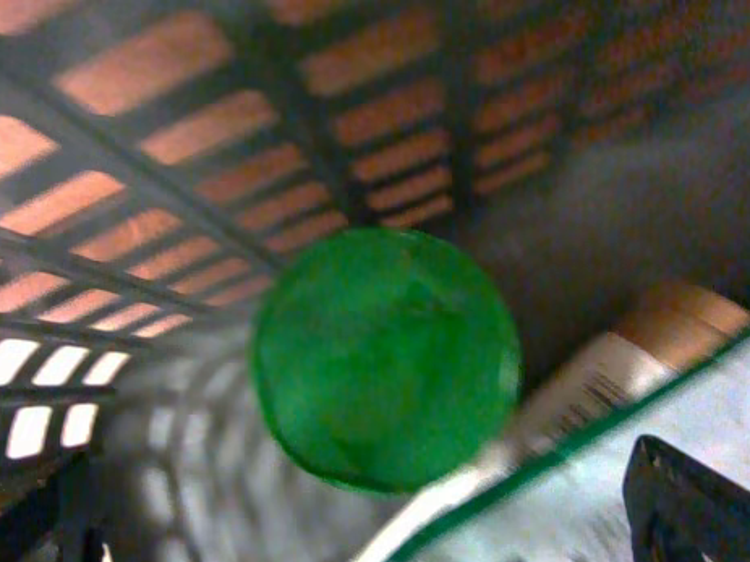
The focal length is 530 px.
Do you know how far the fingertips are from the grey basket at (365, 67)?
a. 11.8 centimetres b. 8.2 centimetres
b. 8.2 centimetres
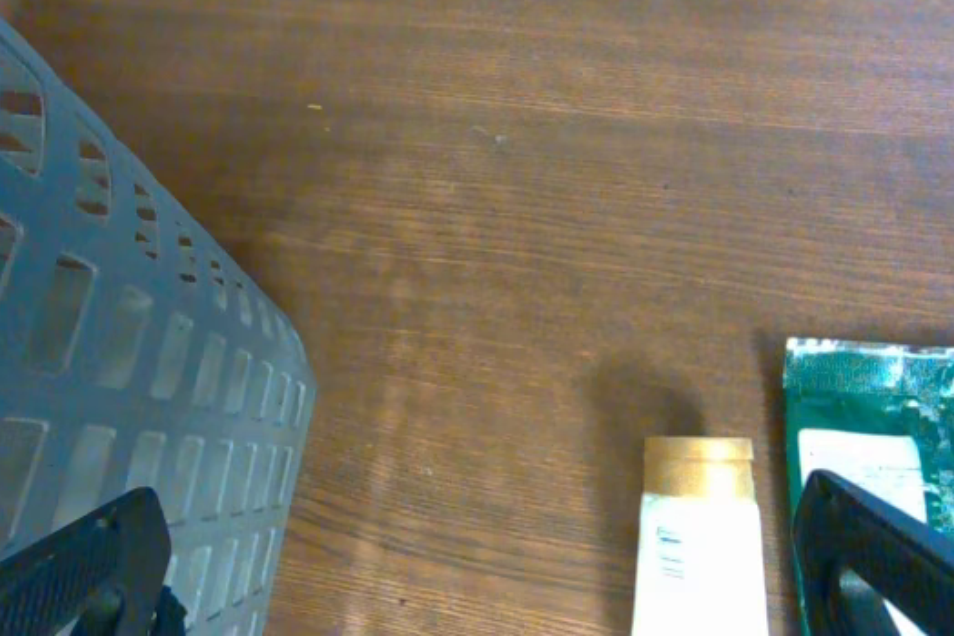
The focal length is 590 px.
Do you know how far the fingertips are from the grey-blue slotted basket at (48, 345)?
a. 10.6 centimetres b. 36.7 centimetres c. 68.3 centimetres d. 19.8 centimetres
a. 10.6 centimetres
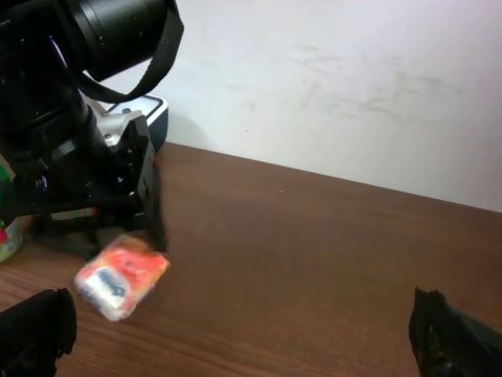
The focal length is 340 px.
Do you know how far the fingertips are from the small orange-and-white foil packet at (119, 274)?
a. 13.3 centimetres b. 23.6 centimetres c. 41.9 centimetres
b. 23.6 centimetres
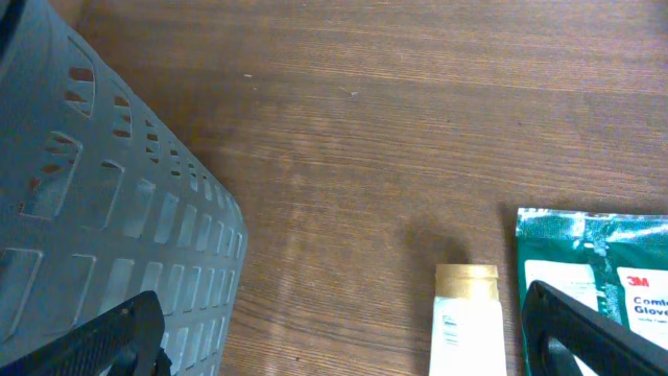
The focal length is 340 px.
Do you know how far the fingertips are from the grey slotted basket at (95, 188)?
a. 10.5 centimetres b. 5.8 centimetres
a. 10.5 centimetres
